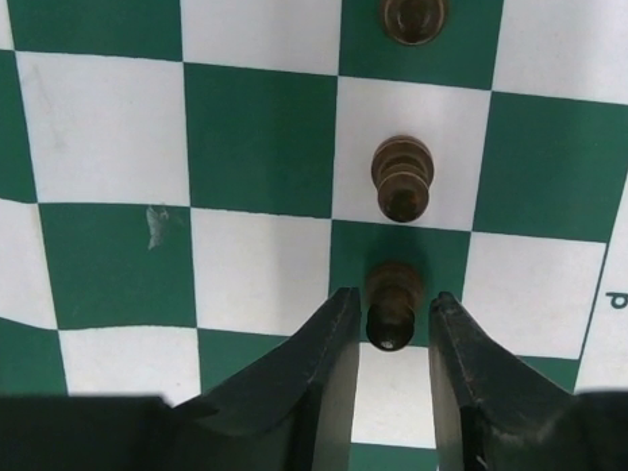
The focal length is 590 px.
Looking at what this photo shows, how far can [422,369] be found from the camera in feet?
0.554

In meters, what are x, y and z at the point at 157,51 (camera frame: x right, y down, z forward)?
(-0.036, -0.043, 0.144)

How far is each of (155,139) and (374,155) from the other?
2.16 inches

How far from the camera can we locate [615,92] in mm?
131

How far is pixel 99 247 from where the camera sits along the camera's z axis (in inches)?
6.57

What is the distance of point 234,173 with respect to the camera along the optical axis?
0.504 feet

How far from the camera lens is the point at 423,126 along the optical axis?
14.2 cm

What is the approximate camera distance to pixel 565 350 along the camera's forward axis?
0.160m

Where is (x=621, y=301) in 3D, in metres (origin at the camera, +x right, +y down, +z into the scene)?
(0.086, 0.019, 0.152)

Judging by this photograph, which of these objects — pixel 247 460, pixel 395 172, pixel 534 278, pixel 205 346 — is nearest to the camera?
pixel 247 460

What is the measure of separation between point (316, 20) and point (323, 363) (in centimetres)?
8.2

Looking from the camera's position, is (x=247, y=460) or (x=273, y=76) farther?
(x=273, y=76)

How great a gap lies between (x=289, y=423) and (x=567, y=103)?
0.107 metres

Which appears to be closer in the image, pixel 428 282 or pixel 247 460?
pixel 247 460

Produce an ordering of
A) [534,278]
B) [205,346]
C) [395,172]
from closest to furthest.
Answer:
[395,172], [534,278], [205,346]

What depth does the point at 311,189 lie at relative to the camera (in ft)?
0.500

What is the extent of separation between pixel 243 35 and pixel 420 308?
0.275 ft

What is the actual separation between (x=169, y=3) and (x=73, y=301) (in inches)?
3.41

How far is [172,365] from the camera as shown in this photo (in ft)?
0.589

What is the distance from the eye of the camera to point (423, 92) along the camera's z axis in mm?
138

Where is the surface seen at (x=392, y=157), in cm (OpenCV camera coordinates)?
(1.9, -1.9, 13.7)

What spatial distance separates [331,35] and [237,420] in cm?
9.6

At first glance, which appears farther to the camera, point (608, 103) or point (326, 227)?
point (326, 227)
